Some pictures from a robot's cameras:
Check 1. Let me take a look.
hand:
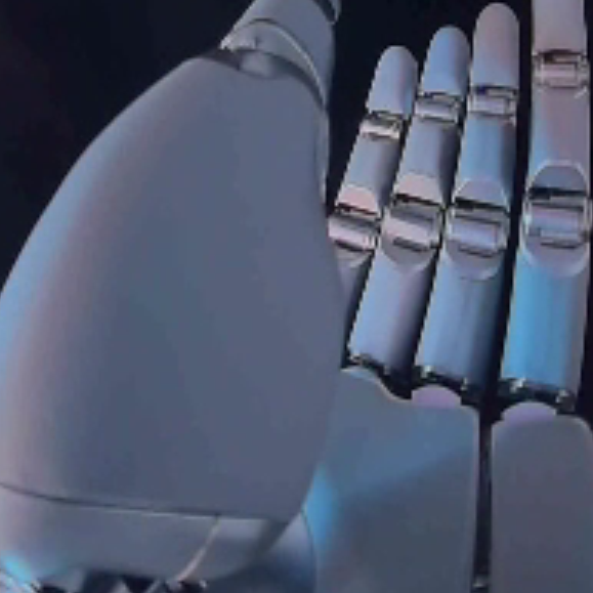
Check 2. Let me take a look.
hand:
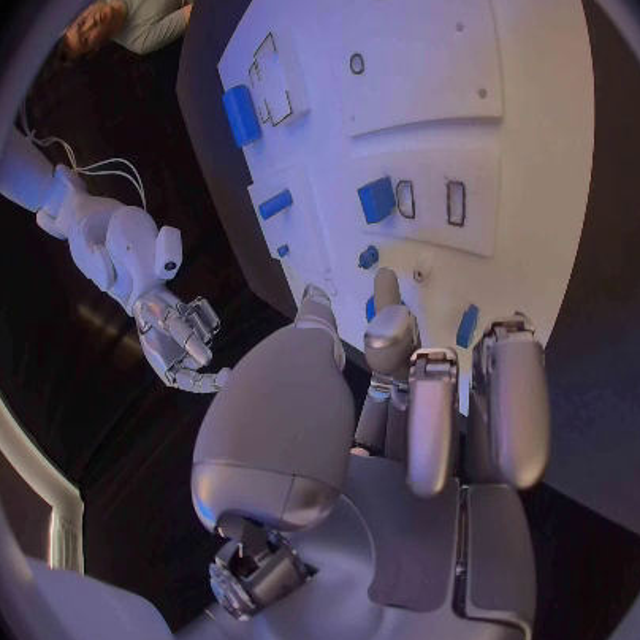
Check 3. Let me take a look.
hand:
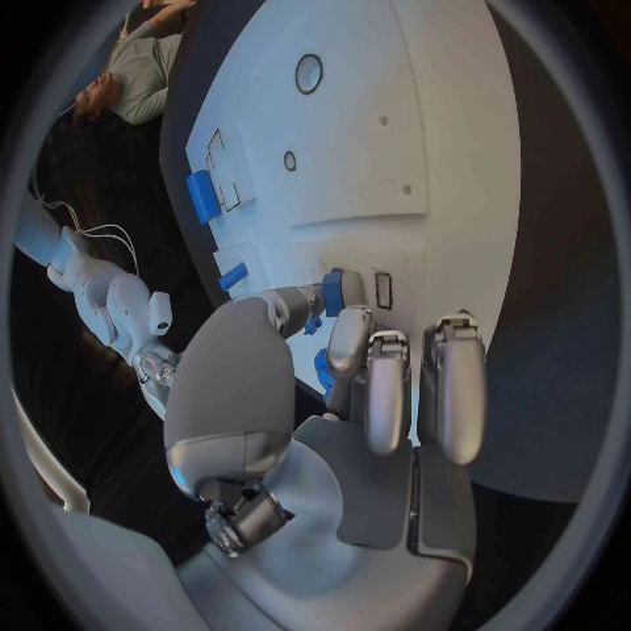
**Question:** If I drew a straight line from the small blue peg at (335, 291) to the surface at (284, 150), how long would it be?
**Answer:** 9.3 cm

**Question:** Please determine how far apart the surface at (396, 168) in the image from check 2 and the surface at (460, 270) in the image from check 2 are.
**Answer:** 7.3 cm

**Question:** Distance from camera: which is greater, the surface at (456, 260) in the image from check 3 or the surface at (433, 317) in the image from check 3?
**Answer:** the surface at (433, 317) in the image from check 3

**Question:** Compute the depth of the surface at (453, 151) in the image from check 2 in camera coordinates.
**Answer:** 9.5 cm

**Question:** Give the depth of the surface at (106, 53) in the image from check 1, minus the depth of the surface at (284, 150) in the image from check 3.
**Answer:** 53.5 cm

